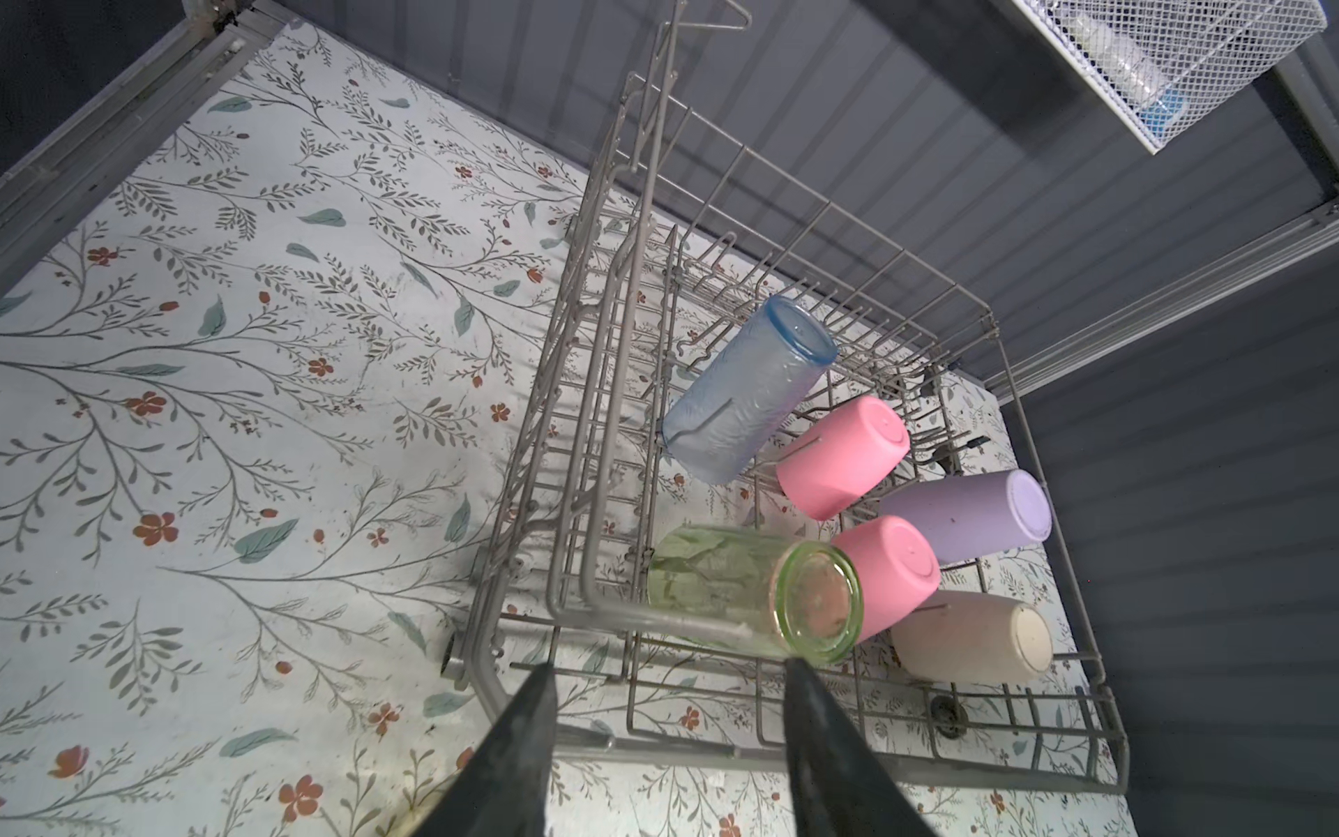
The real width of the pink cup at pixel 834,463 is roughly 7 centimeters.
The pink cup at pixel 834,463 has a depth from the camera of 41 centimeters.
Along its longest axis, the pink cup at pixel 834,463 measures 12 centimeters.
